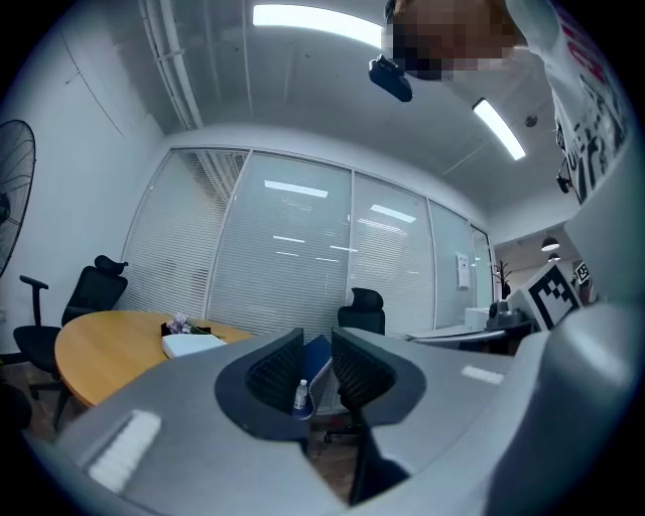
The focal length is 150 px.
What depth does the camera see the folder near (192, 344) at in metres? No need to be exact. about 0.5 m
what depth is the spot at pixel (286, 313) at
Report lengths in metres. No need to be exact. about 1.1 m
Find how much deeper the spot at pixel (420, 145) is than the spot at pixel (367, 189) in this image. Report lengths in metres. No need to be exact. about 0.4 m
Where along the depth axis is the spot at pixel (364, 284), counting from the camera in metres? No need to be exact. about 1.3 m
